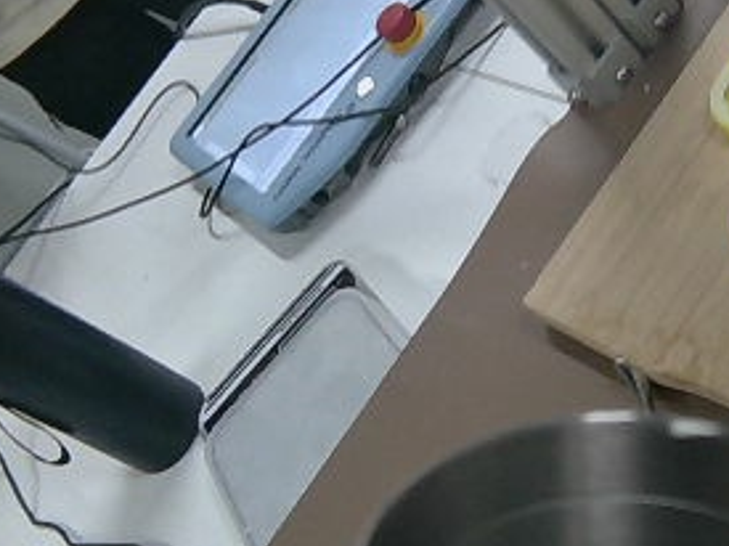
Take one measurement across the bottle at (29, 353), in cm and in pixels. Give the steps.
Actual size ≈ 6.6 cm
Opposite edges: (3, 403), (54, 307)
Size in the image = √((54 - 3)² + (403 - 307)²) = 109 px
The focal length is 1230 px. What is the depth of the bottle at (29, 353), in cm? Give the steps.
Distance from the camera = focal length · actual size / size in the image = 1230 · 6.6 / 109 = 74.5 cm
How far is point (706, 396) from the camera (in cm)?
45.4
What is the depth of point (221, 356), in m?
0.87
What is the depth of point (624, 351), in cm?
48.3
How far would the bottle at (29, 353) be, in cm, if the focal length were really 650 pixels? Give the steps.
Distance from the camera = focal length · actual size / size in the image = 650 · 6.6 / 109 = 39.4 cm
